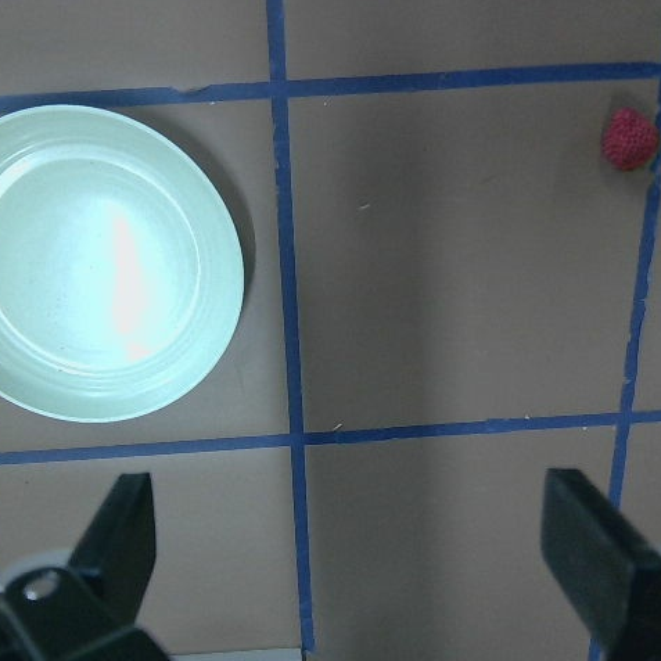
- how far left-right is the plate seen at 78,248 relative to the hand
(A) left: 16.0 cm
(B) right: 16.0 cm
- (A) left: 16.0 cm
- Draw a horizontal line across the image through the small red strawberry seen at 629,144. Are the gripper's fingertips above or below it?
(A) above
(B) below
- (B) below
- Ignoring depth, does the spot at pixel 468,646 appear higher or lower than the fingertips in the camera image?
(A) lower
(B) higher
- (A) lower
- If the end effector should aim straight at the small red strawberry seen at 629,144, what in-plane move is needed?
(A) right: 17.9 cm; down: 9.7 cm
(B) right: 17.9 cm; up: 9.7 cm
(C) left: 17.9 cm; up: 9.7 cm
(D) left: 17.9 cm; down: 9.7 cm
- (B) right: 17.9 cm; up: 9.7 cm
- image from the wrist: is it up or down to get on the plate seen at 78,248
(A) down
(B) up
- (B) up
